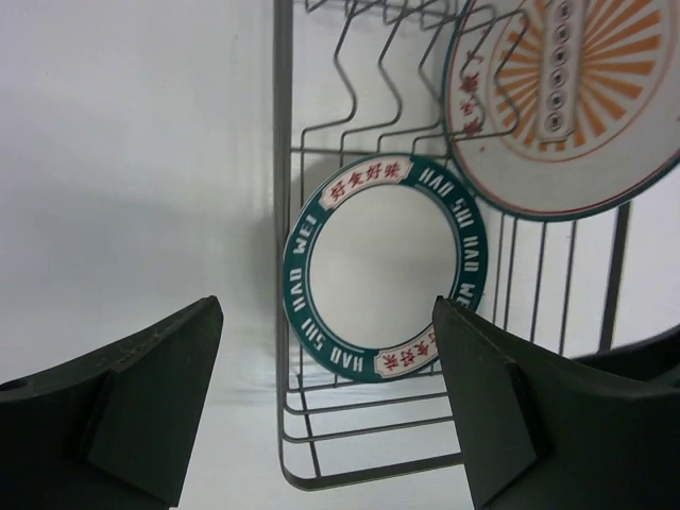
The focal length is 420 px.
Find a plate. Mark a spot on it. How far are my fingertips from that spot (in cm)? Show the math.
Where the fingertips would meet: at (324, 307), depth ≈ 14.9 cm
Plate: at (388, 238), depth ≈ 36.0 cm
Forward = object depth − fingertip depth = 36.0 − 14.9 = 21.1 cm
Right of the fingertips ≈ 4.5 cm
Down from the fingertips ≈ -3.3 cm
Distance = √(forward² + right² + down²) = √(21.1² + 4.5² + (-3.3)²) = 21.8 cm
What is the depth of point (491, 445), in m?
0.09
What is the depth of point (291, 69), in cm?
31.4
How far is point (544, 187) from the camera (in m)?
0.27
